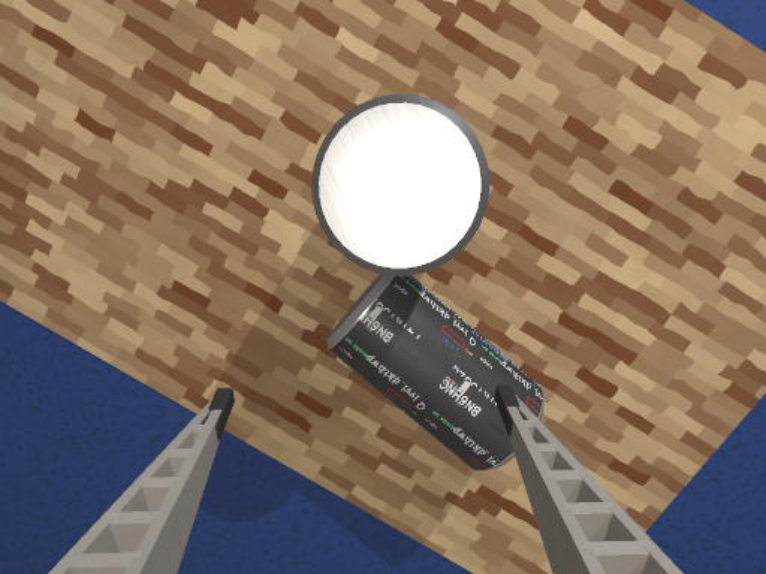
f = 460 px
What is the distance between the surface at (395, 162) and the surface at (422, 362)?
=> 111 mm.
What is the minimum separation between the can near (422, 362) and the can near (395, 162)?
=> 6 mm.
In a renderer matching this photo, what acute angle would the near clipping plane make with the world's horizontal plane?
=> 12 deg.
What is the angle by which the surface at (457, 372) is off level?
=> 24 deg.
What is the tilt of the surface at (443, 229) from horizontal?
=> 0 deg.
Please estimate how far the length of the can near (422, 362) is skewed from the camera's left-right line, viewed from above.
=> 40 deg.
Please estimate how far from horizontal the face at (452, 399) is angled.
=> 1 deg.
